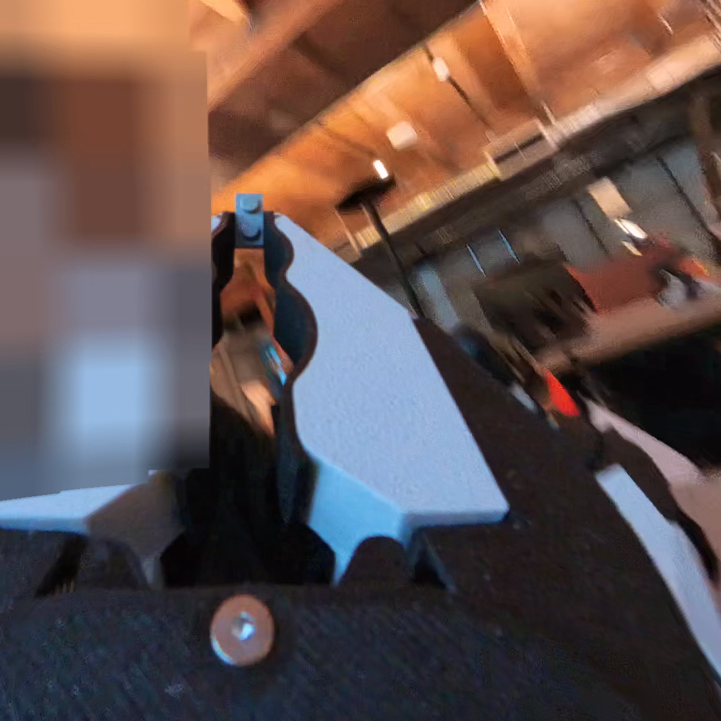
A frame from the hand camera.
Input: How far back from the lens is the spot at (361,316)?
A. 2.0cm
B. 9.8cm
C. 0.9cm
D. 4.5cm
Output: B
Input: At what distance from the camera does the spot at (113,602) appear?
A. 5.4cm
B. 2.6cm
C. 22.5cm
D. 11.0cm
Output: A
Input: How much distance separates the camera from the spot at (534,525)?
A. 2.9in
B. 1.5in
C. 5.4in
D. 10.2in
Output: A
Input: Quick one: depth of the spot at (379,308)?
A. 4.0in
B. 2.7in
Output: A
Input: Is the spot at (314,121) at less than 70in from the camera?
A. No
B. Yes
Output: A
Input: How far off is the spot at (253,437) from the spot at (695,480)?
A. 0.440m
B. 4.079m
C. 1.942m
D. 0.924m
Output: A
